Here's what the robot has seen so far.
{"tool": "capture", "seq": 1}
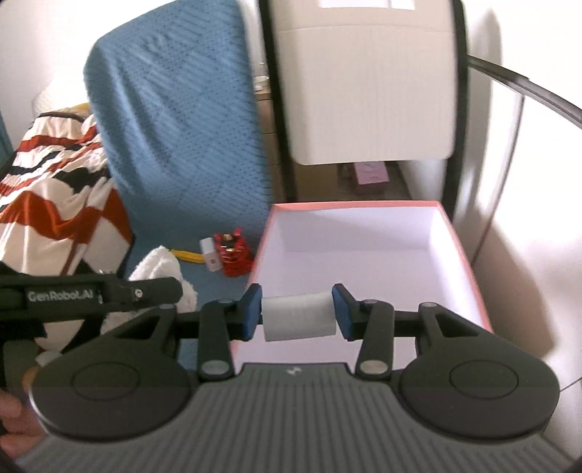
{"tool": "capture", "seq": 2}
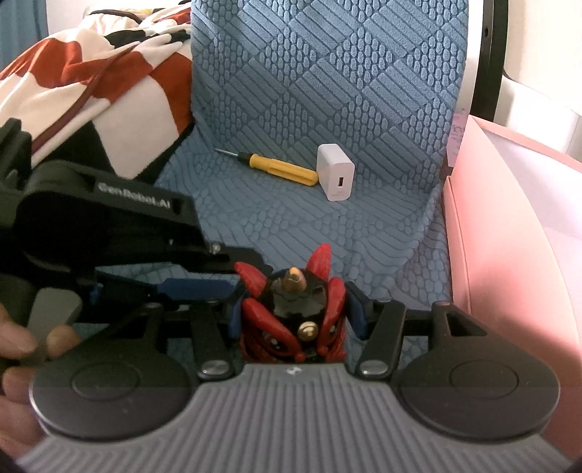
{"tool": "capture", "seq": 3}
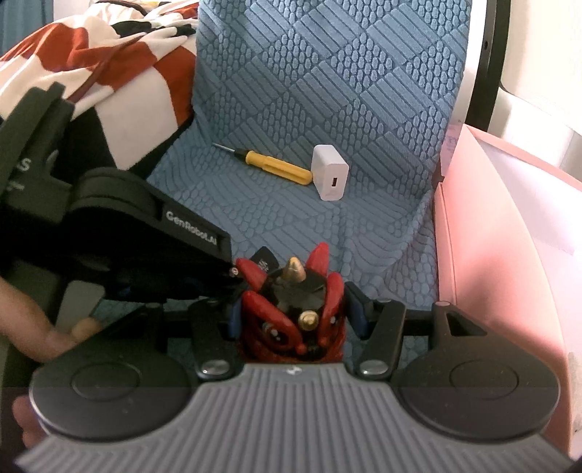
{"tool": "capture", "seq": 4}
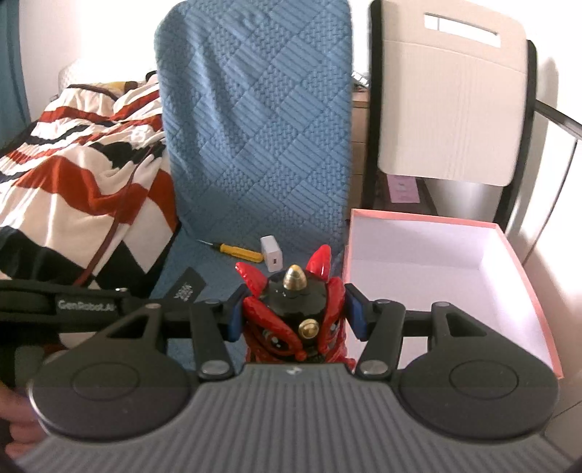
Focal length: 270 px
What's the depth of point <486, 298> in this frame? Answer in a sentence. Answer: From the lens, point <486, 298> is about 41.9 cm away.
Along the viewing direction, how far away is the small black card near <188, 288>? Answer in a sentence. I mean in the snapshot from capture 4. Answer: Measured from the camera, the small black card near <188, 288> is 49.6 cm away.
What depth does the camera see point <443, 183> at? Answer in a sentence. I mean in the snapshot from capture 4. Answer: From the lens, point <443, 183> is about 105.9 cm away.
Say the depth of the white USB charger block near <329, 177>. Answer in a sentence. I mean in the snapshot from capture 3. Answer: The range from the camera to the white USB charger block near <329, 177> is 31.0 cm.
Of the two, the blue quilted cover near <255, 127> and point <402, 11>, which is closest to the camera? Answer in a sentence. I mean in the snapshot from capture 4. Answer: Between the blue quilted cover near <255, 127> and point <402, 11>, the lens is nearest to point <402, 11>.
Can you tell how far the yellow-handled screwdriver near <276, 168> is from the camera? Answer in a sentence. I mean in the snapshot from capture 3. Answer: The z-distance from the camera to the yellow-handled screwdriver near <276, 168> is 33.8 cm.
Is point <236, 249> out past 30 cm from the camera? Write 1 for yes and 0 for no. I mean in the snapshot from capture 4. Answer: 1
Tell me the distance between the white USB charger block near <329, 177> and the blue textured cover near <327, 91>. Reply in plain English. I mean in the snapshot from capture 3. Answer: Straight-line distance, the white USB charger block near <329, 177> to the blue textured cover near <327, 91>: 11.0 cm.
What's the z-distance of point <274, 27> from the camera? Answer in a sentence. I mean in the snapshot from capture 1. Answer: The range from the camera to point <274, 27> is 31.9 cm.
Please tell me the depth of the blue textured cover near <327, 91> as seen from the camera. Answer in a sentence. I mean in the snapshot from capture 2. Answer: Relative to the camera, the blue textured cover near <327, 91> sits at a depth of 29.5 cm.
